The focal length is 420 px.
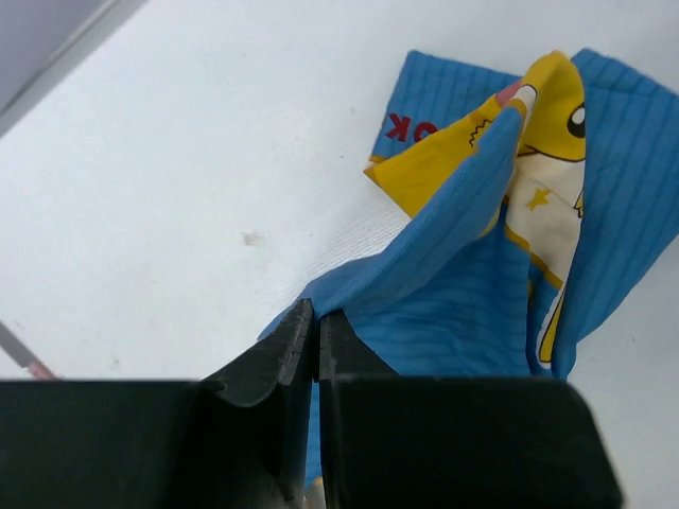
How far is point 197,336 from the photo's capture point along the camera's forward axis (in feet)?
1.278

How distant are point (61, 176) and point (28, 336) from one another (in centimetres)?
18.0

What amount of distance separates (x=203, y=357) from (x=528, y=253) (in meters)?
0.293

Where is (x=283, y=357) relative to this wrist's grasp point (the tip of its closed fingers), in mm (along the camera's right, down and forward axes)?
(-6, 4, -59)

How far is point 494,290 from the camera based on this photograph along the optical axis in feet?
0.923

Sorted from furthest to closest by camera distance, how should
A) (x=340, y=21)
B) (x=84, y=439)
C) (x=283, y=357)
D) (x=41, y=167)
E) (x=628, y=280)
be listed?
(x=41, y=167) → (x=340, y=21) → (x=628, y=280) → (x=283, y=357) → (x=84, y=439)

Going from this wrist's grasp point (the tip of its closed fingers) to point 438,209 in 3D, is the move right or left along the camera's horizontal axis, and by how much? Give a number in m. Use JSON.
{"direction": "right", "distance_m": 0.043}

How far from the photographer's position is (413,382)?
0.110 feet

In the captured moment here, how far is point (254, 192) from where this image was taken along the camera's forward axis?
0.371 metres

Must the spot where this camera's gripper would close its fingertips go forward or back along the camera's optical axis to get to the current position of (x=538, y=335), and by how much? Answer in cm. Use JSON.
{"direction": "forward", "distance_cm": 11.6}

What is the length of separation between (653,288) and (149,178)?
43.1cm

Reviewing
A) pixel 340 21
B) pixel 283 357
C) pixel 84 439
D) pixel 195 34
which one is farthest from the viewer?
pixel 195 34

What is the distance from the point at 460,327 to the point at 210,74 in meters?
0.315

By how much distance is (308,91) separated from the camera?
35.6 centimetres

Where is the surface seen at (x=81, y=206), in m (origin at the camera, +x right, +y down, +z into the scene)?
(-0.265, -0.058, 0.429)

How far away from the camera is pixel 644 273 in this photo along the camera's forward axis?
0.863 feet

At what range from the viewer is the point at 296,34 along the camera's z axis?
0.359 m

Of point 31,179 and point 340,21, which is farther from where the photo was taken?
point 31,179

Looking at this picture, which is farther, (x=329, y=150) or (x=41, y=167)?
(x=41, y=167)

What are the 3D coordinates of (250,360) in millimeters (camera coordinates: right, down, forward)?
(-18, 21, 89)

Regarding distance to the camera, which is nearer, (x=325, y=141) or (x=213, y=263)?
(x=325, y=141)

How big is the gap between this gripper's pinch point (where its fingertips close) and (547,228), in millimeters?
169

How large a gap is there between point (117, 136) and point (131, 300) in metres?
0.166

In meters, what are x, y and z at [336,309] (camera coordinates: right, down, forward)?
(0.001, 0.015, 0.129)

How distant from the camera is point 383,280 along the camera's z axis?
0.485 feet

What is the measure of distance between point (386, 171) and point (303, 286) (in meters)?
0.121

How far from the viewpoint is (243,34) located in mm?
374
